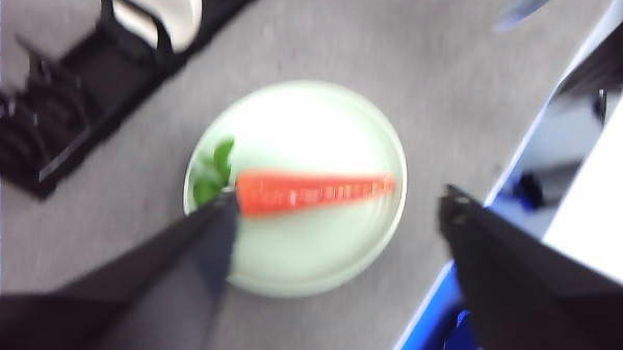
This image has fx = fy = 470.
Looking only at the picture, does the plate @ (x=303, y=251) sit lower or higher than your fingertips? lower
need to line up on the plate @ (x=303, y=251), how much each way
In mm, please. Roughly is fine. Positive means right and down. [-33, 191]
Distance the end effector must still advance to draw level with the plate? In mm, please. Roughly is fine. 226
